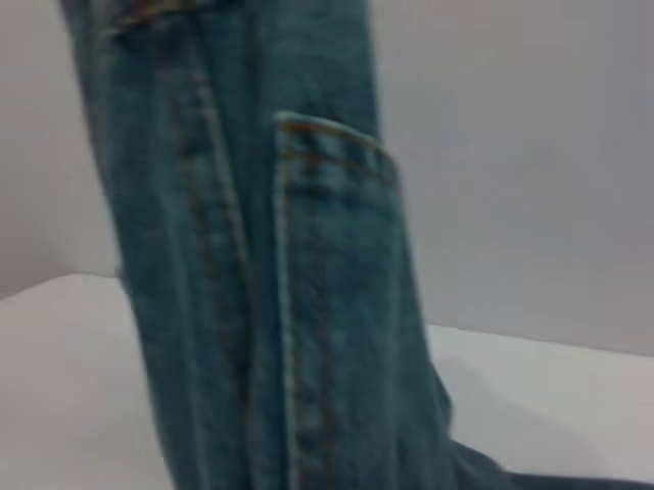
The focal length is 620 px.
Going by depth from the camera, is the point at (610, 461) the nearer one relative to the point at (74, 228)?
Yes.
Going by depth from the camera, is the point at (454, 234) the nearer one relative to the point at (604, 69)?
No.
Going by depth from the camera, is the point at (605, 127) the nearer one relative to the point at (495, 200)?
Yes.
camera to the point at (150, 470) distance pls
0.331 metres.
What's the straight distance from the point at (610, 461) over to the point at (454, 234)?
0.160 metres.
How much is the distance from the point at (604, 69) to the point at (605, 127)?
0.029 metres.
